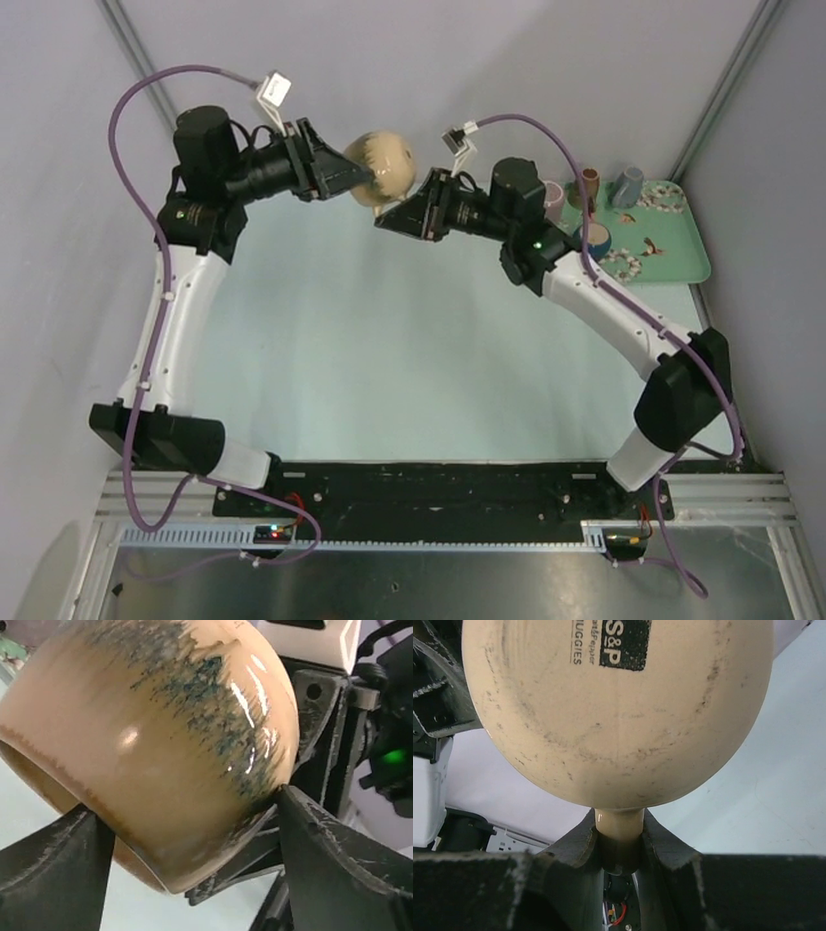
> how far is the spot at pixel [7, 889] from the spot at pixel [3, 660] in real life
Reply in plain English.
Between the spot at pixel [3, 660] and the spot at pixel [7, 889], the distance is 25.0 inches.
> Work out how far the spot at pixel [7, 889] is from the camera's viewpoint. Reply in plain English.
By my estimate, the spot at pixel [7, 889] is 2.7 inches from the camera.
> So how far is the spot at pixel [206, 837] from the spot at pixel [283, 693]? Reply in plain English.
In the real scene, the spot at pixel [206, 837] and the spot at pixel [283, 693] are separated by 2.1 inches, point to point.
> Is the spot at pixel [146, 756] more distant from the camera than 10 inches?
no
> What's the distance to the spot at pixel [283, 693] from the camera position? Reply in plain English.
The picture puts the spot at pixel [283, 693] at a depth of 5.7 inches.
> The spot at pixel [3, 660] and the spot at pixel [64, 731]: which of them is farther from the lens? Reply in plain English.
Between the spot at pixel [3, 660] and the spot at pixel [64, 731], the object deeper in the scene is the spot at pixel [3, 660].
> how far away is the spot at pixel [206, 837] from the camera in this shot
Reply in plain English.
The spot at pixel [206, 837] sits 5.2 inches from the camera.
